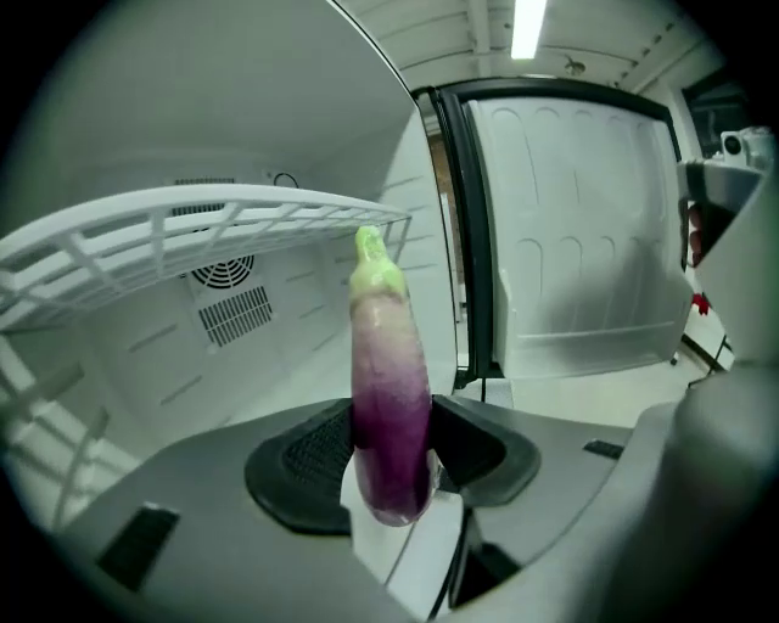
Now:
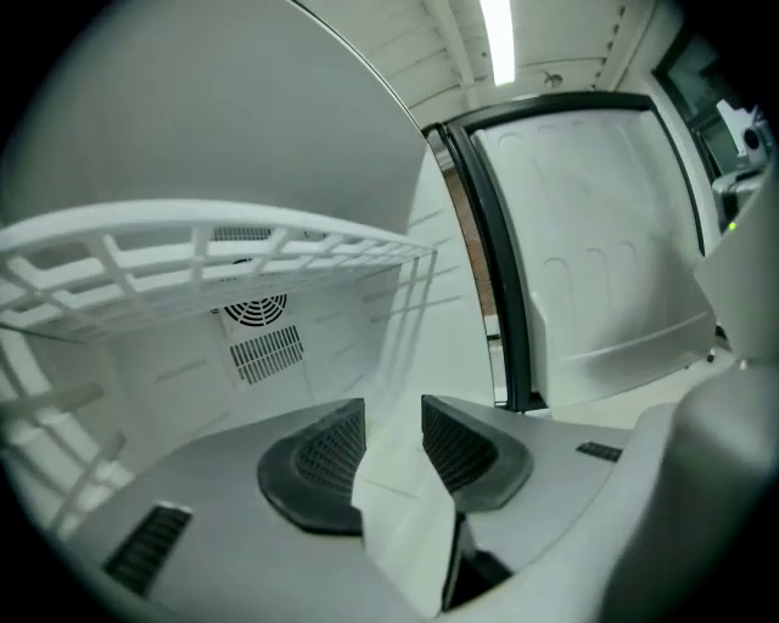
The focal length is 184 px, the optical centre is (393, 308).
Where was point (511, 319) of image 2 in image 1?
[478, 292]
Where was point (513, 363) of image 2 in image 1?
[476, 333]
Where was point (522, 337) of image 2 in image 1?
[487, 310]
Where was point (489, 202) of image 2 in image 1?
[471, 173]
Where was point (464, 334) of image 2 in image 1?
[432, 301]
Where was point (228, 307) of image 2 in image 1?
[195, 271]
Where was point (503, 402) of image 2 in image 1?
[465, 367]
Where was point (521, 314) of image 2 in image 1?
[488, 288]
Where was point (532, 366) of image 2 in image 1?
[493, 339]
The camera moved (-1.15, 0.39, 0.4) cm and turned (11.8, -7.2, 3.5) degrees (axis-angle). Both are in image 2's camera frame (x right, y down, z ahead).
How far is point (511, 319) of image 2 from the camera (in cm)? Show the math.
Same point in image 1: (478, 292)
Lens distortion: too large to triangulate
Estimated depth: about 22.7 cm
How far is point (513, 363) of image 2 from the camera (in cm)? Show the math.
Same point in image 1: (476, 333)
Lens distortion: too large to triangulate
Estimated depth: about 23.8 cm
